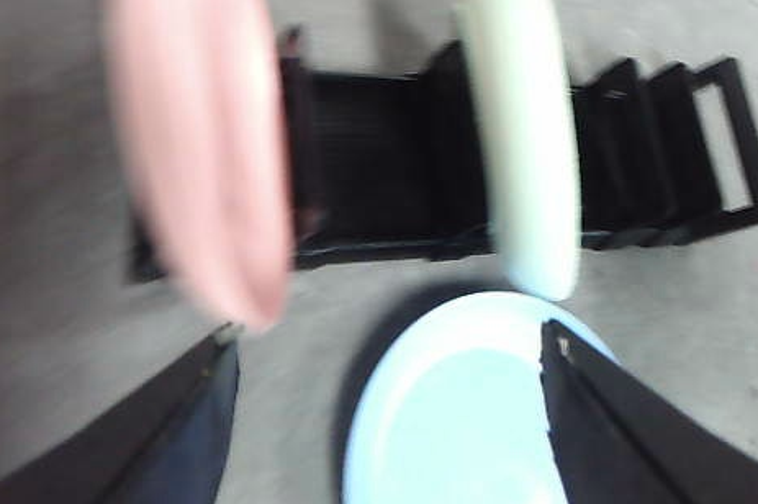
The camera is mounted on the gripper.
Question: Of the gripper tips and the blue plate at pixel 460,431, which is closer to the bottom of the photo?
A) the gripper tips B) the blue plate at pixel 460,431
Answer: B) the blue plate at pixel 460,431

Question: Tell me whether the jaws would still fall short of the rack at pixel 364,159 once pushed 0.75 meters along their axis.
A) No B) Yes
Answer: A) No

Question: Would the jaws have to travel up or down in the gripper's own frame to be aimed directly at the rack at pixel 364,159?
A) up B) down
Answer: B) down

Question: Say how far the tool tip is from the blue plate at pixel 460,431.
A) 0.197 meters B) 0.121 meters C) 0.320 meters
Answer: C) 0.320 meters

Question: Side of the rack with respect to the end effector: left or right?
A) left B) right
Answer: A) left

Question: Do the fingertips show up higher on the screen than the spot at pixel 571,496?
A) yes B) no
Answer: A) yes

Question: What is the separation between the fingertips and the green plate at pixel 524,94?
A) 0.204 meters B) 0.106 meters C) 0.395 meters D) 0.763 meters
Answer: A) 0.204 meters

